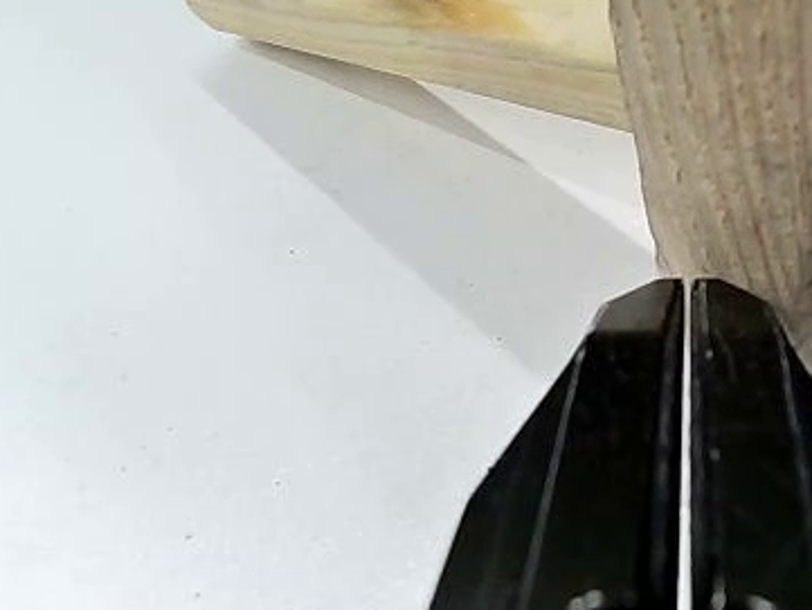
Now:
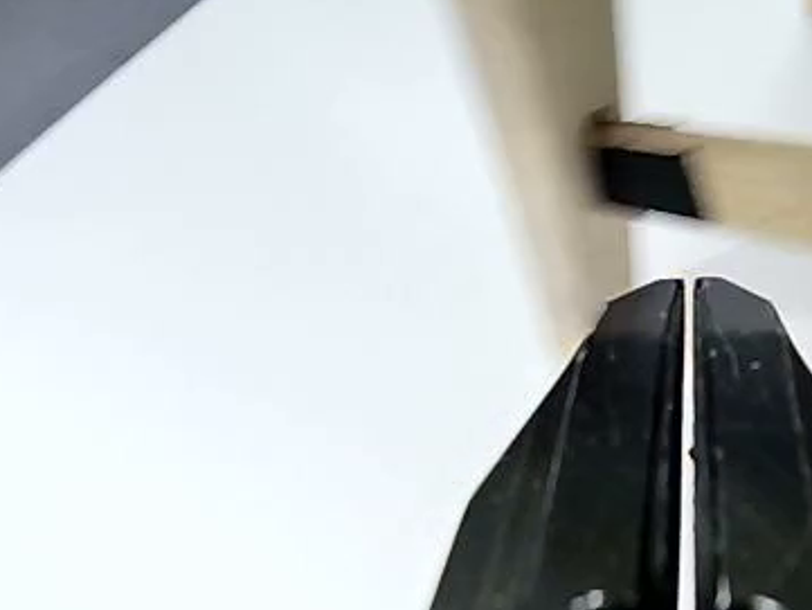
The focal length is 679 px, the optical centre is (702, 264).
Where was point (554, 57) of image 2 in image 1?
out of view
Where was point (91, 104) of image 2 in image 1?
out of view
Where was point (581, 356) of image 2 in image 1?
on the gripper
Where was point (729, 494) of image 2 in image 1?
on the gripper
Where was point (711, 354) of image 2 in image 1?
on the gripper
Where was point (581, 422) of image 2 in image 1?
on the gripper
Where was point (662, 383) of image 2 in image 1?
on the gripper
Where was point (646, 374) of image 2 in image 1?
on the gripper
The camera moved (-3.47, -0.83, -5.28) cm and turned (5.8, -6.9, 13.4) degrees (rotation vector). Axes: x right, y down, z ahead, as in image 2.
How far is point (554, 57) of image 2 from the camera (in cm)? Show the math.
Same point in image 1: out of view, so can't triangulate
Depth ≈ 13.5 cm
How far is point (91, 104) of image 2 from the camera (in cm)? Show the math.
Same point in image 1: out of view, so can't triangulate
Depth ≈ 45.6 cm
